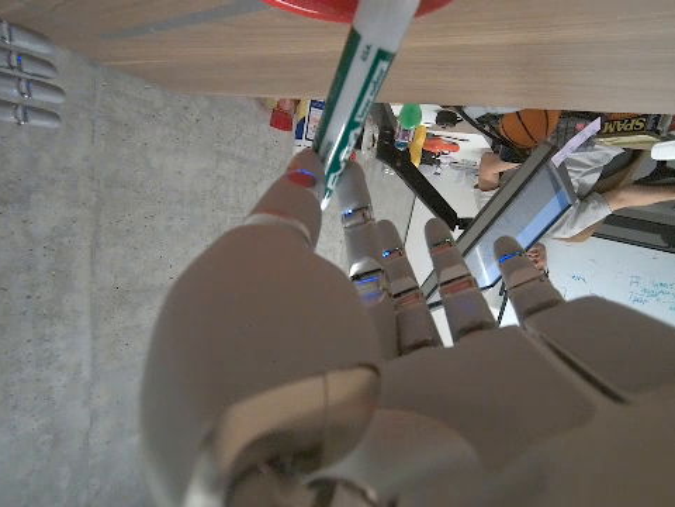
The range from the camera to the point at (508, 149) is 831 mm.
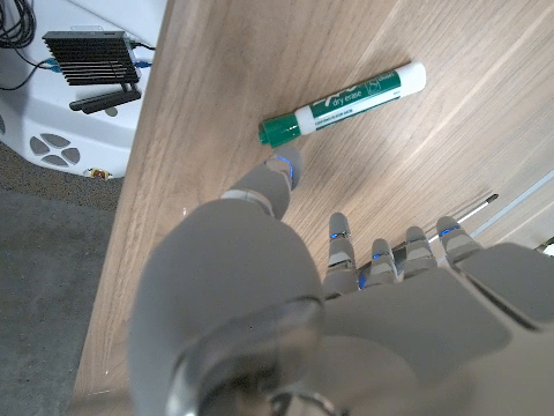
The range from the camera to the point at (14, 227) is 1105 mm.
